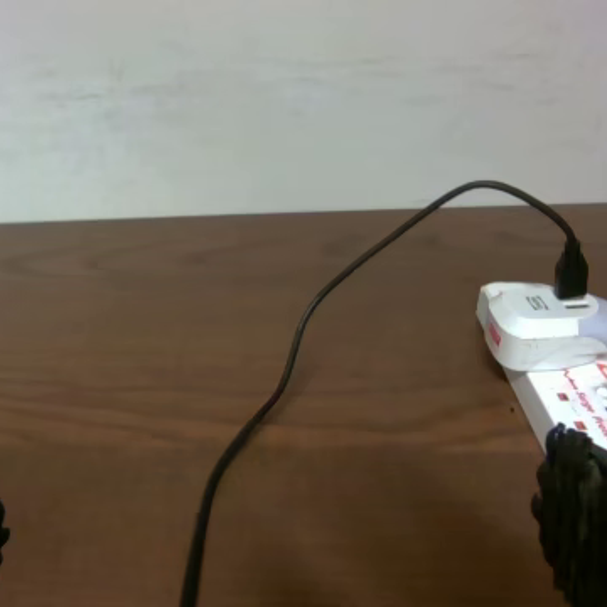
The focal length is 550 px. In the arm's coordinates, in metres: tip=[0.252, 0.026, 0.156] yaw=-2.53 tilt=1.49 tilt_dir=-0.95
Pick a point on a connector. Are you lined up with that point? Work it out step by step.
Connector: pixel (572, 268)
Going straight down, the gripper lands: below the picture
Offset right in the picture: about 0.179 m
Offset up in the picture: about 0.222 m
Picture right, in the arm's axes = (cos(yaw), sin(yaw)) = (cos(-2.53), sin(-2.53)) = (-0.819, -0.574)
Picture up, in the arm's axes = (-sin(yaw), cos(yaw)) = (0.574, -0.819)
Move = offset right * picture right + offset up * picture up = 0.179 * (-0.819, -0.574) + 0.222 * (0.574, -0.819) = (-0.019, -0.285) m
Goal = tip + move = (0.252, 0.026) + (-0.019, -0.285) = (0.233, -0.259) m
Length of the move = sqrt((-0.019)^2 + (-0.285)^2) = 0.286 m
Lined up (within 0.02 m)? 0.286 >= 0.02, so no
